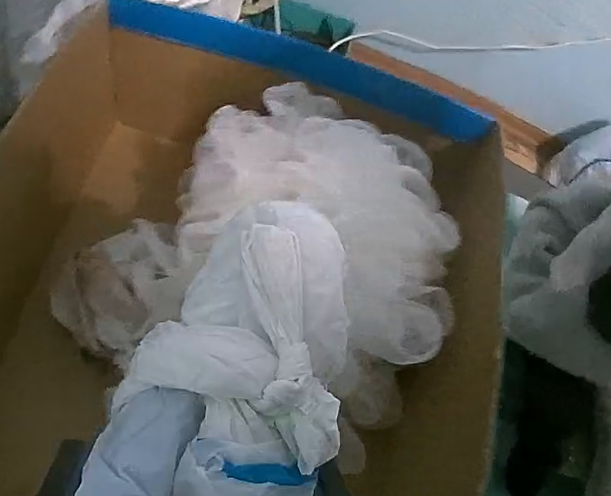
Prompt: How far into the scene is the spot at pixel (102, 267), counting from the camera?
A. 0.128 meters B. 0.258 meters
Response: B

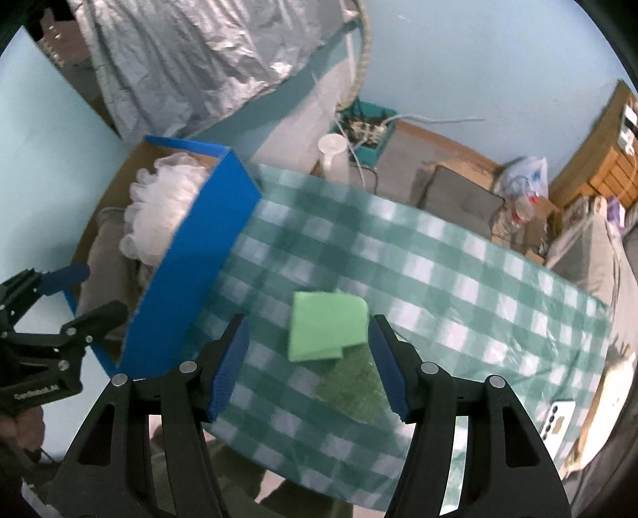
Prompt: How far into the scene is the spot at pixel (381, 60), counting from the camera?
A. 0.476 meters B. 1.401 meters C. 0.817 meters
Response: C

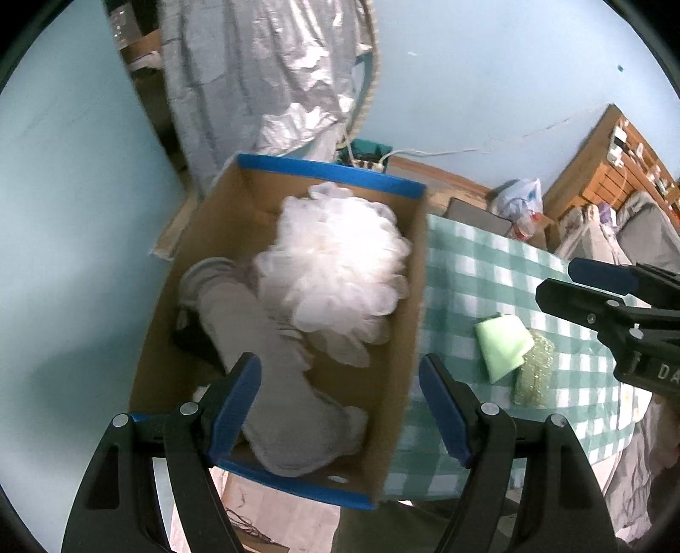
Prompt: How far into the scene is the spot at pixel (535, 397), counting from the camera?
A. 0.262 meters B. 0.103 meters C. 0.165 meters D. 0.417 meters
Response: A

